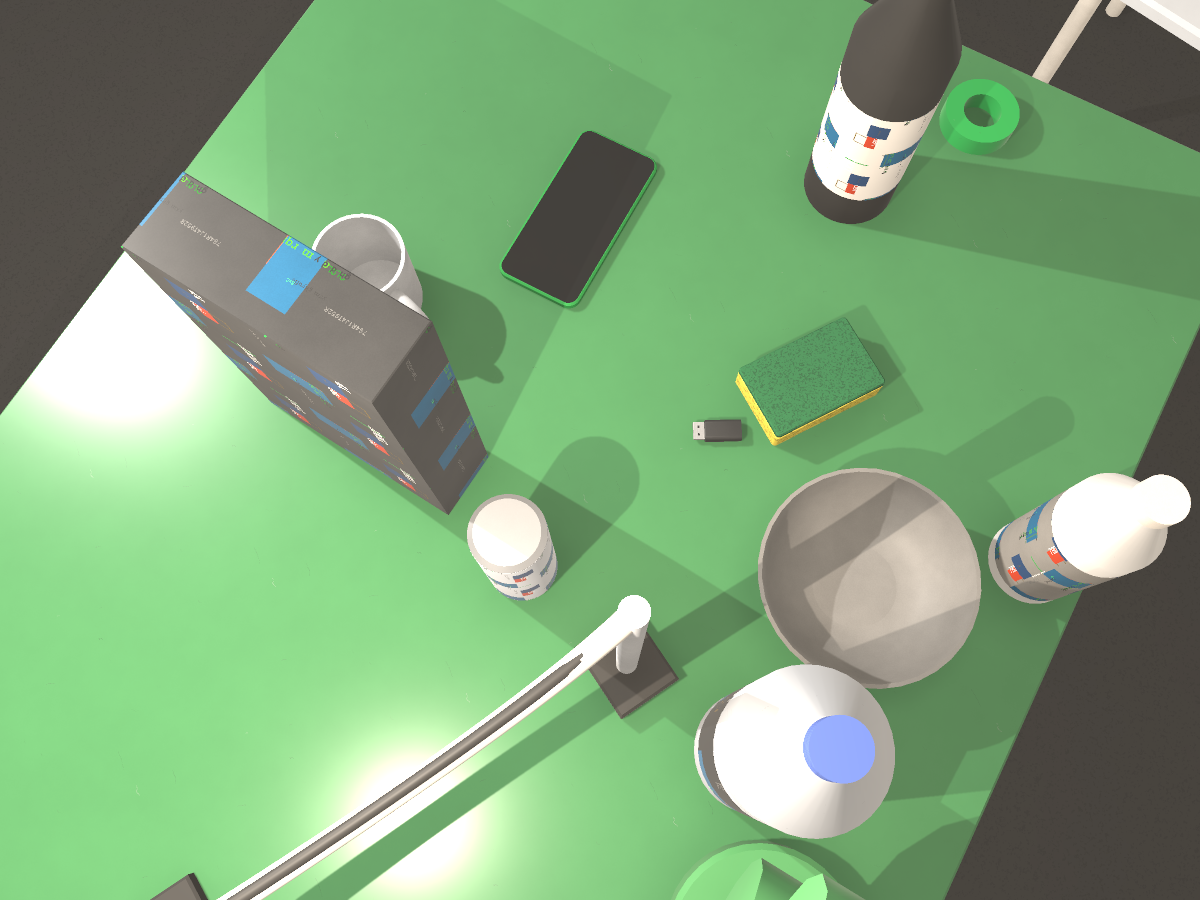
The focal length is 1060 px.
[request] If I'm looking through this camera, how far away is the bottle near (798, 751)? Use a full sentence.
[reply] In camera coordinates, the bottle near (798, 751) has a depth of 50.1 centimeters.
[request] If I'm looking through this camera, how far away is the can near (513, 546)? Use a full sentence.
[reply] In camera coordinates, the can near (513, 546) has a depth of 68.6 centimeters.
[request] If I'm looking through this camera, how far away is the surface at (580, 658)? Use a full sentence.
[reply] In camera coordinates, the surface at (580, 658) has a depth of 53.7 centimeters.
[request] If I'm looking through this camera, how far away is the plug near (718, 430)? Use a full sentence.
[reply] In camera coordinates, the plug near (718, 430) has a depth of 83.7 centimeters.
